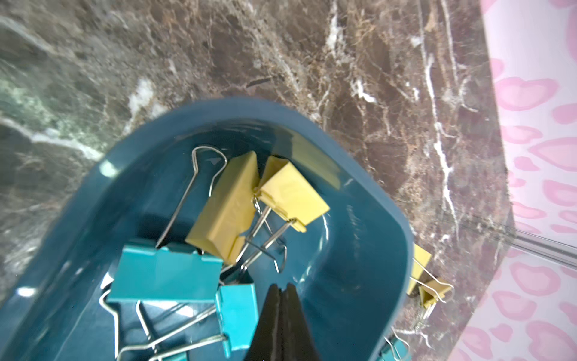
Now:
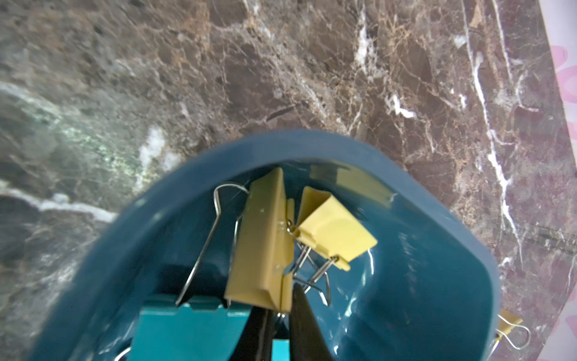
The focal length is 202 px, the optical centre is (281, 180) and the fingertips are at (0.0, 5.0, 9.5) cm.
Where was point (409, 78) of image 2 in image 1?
[372, 67]
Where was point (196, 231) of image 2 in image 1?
[175, 186]
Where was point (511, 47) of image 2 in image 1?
[458, 53]
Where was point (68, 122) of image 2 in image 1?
[63, 63]
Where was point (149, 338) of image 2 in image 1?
[131, 272]
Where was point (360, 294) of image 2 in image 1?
[315, 260]
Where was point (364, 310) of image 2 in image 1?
[318, 274]
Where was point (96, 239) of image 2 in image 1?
[84, 175]
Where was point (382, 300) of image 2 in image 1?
[333, 265]
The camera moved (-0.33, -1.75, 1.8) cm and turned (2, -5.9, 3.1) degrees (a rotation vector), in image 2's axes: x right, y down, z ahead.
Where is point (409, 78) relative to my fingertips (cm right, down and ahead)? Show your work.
Match in image 1: (372, 67)
Lens distortion: small
Corrected for the turn = (372, 67) rotated by (-2, 5.9, -3.1) degrees = (390, 65)
Parallax in x = 390 - 409 = -19 px
Pixels from centre = 390 - 281 = 109 px
Depth = (focal length · move right - pixels from centre · move ahead) / parallax = (202 · (-0.33) - 109 · 1.8) / (-19) = (-66.66 - 196.2) / (-19) = -262.86 / (-19) = 13.8 cm
Right of the camera ≈ 8.8 cm
Down from the camera ≈ -6.5 cm
Offset = (right, down, depth) - fingertips = (8.8, -6.5, 13.8) - (0.0, 5.0, 9.5) = (8.8, -11.5, 4.3) cm
Would closing now pinch that exact spot? no
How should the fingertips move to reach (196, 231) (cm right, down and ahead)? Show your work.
Match in image 1: (175, 186)
Lens distortion: small, but non-square pixels can throw off triangulation
Depth ≈ 9.4 cm
Right of the camera ≈ -4.0 cm
Down from the camera ≈ 2.2 cm
Offset = (right, down, depth) - fingertips = (-4.0, 2.2, 9.4) - (0.0, 5.0, 9.5) = (-4.0, -2.8, -0.1) cm
Would closing now pinch that exact spot? no
